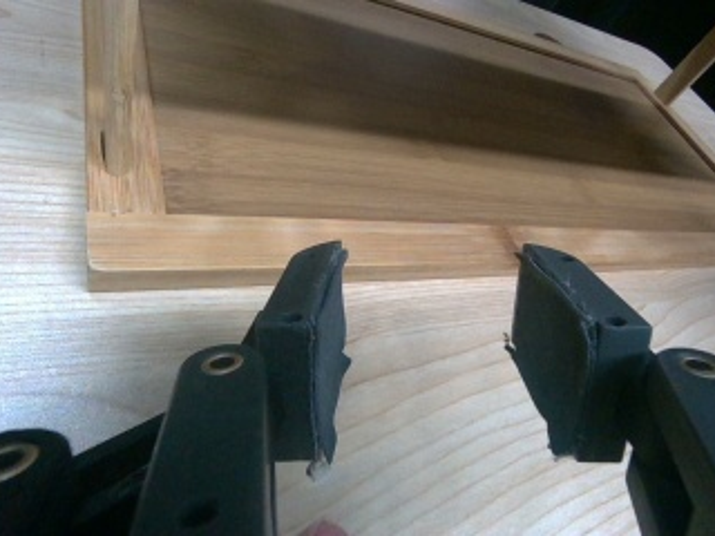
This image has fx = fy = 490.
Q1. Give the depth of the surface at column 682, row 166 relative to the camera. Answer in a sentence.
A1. The surface at column 682, row 166 sits about 0.355 m away.

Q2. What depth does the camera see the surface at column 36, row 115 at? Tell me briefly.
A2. Depth: 0.157 m.

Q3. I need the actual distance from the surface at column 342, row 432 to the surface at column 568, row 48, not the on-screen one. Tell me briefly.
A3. Just about 0.441 m.

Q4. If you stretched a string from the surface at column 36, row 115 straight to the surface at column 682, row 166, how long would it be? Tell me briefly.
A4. Roughly 0.404 m.

